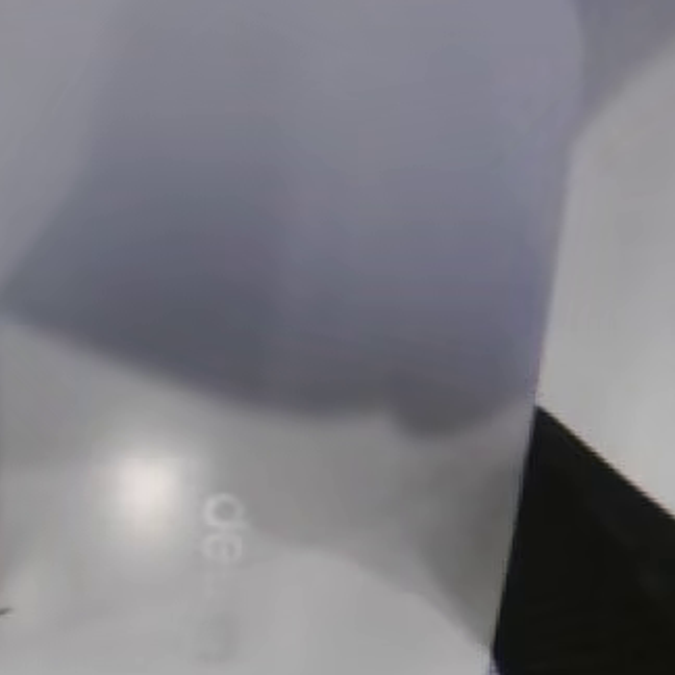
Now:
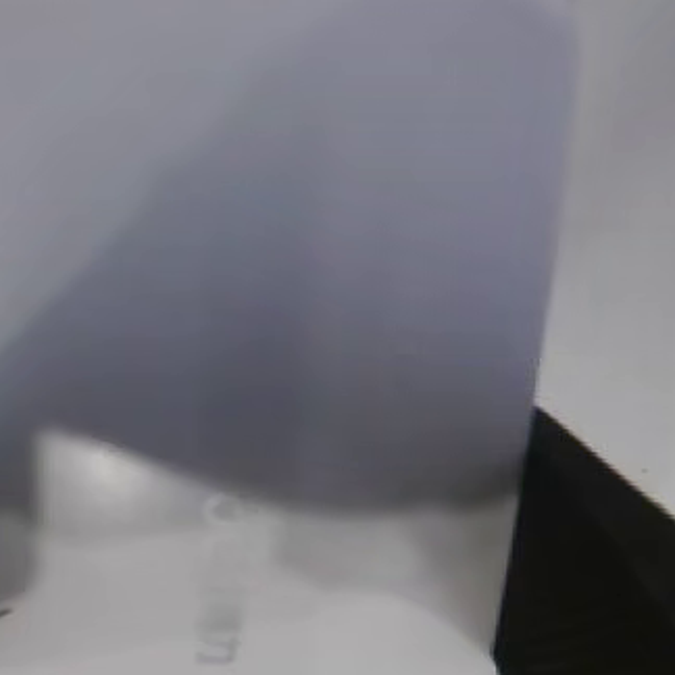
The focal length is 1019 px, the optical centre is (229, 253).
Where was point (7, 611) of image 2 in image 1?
moved
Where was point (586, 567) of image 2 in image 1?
on the gripper
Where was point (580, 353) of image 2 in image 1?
[644, 392]
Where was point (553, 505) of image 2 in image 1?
on the gripper
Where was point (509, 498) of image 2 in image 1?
on the gripper
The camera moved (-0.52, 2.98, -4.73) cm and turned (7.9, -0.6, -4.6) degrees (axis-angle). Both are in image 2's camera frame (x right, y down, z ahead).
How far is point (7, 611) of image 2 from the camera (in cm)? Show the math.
Same point in image 1: it moved, so can't triangulate
Depth ≈ 10.8 cm
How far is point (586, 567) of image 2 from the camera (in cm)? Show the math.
Same point in image 1: it moves with the camera, so can't triangulate
Depth ≈ 8.9 cm
